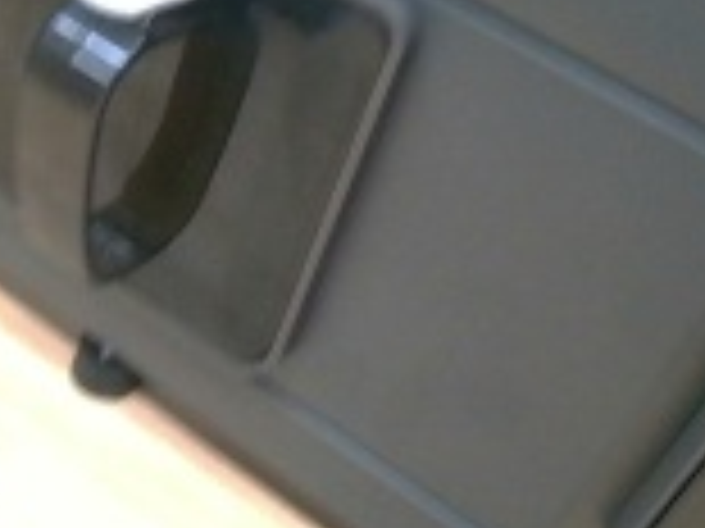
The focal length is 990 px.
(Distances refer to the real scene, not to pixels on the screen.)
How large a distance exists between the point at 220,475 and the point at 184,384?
19mm

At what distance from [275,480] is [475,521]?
4.6 cm

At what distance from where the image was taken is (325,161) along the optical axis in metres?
0.143

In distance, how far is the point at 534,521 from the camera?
153 mm

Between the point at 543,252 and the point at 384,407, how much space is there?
0.139ft

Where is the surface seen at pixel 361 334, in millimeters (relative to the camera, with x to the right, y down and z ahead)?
(1, 11, 155)

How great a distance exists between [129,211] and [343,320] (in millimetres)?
39

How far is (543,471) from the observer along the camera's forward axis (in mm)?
148

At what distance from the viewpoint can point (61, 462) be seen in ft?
0.595

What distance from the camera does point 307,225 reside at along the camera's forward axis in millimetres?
150

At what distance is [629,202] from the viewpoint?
4.79 inches

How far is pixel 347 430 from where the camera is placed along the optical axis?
16.6cm

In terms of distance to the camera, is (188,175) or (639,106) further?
(188,175)

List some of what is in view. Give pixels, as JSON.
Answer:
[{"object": "recessed black handle", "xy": [134, 111]}]

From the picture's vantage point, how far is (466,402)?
0.491ft

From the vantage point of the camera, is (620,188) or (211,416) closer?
(620,188)

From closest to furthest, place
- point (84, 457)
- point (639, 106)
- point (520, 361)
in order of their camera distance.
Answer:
point (639, 106), point (520, 361), point (84, 457)

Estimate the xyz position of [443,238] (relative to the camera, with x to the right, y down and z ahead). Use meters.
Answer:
(0.013, -0.004, 0.139)
